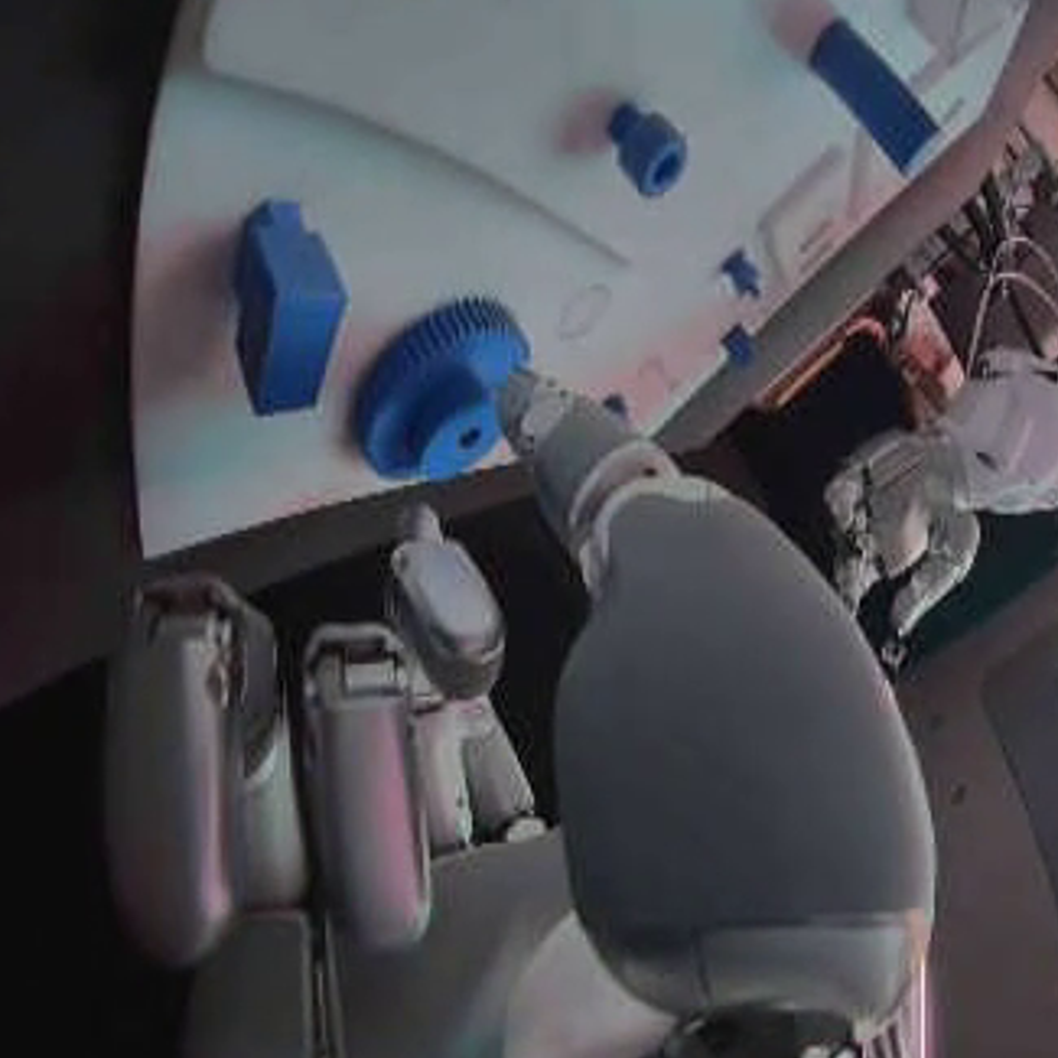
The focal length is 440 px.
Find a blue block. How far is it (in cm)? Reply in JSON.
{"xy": [284, 304], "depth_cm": 5.4}
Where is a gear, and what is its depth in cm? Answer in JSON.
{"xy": [444, 389], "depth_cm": 11.9}
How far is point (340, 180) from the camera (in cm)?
6.4
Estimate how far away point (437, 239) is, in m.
0.091
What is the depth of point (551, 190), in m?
0.087
